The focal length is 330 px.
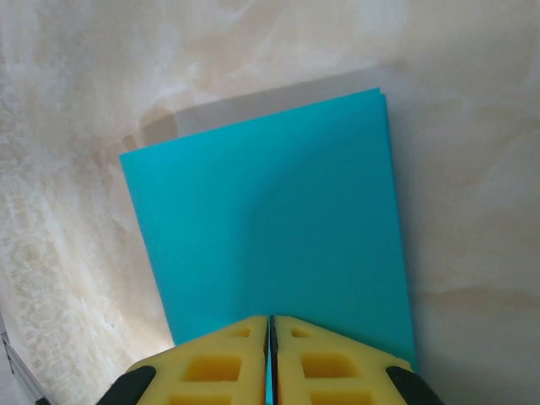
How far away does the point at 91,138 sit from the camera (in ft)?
0.528

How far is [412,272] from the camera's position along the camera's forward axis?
0.071m

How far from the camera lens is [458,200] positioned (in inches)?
2.46

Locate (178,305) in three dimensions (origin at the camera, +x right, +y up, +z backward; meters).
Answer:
(-0.036, -0.039, -0.130)

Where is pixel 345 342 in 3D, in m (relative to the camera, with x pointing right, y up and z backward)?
(0.017, -0.030, -0.073)

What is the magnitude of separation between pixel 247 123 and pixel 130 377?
0.062 m

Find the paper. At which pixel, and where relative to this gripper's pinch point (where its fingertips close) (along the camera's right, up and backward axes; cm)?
(270, 212), offset (-0.1, 3.4, 0.6)

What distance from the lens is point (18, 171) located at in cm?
26.4

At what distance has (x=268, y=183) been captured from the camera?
3.38 inches

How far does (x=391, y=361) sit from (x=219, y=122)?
0.251ft

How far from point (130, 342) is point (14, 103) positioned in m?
0.185

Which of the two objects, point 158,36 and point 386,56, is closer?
point 386,56

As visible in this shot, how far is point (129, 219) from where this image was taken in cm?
15.3

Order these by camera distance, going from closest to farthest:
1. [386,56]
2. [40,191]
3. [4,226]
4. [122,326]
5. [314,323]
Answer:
[386,56] < [314,323] < [122,326] < [40,191] < [4,226]

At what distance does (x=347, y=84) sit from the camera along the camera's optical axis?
0.072 m

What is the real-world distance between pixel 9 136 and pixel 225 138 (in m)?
0.256

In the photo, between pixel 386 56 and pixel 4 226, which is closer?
pixel 386 56

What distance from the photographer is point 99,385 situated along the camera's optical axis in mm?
246
